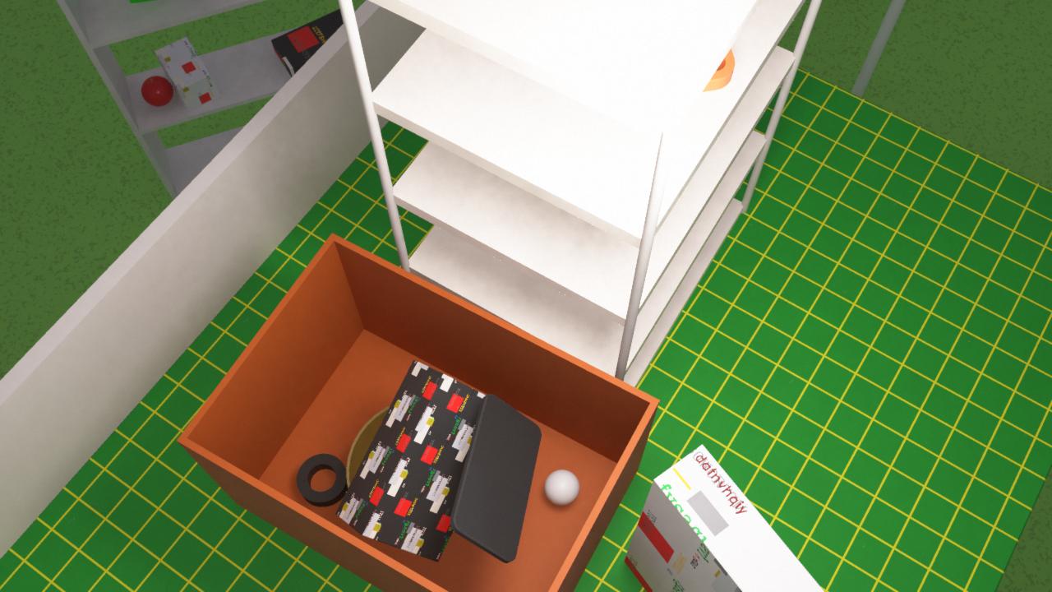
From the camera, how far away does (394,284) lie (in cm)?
107.6

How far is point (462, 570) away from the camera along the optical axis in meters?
1.12

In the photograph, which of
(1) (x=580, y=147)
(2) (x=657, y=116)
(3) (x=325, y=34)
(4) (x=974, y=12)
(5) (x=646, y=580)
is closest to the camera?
(2) (x=657, y=116)

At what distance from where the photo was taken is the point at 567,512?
1.15 meters

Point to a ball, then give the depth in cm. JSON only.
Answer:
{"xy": [561, 487], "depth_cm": 112.6}

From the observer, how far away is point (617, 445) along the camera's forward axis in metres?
1.13

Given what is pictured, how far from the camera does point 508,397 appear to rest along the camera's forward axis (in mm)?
1187

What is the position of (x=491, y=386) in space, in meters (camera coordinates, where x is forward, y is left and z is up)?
(1.186, 0.040, -0.105)

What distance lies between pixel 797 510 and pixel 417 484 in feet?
1.46

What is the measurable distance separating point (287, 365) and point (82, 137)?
167.4cm

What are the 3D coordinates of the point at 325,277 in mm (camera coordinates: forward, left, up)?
(1085, 213, 20)

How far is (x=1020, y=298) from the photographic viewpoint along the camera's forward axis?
127.5cm

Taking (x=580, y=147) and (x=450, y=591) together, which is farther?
(x=450, y=591)

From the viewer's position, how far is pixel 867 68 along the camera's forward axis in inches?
95.24

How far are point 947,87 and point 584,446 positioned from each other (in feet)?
5.94

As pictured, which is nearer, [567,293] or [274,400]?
[567,293]

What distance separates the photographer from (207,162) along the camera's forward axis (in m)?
2.44

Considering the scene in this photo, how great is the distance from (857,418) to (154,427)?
0.83 meters
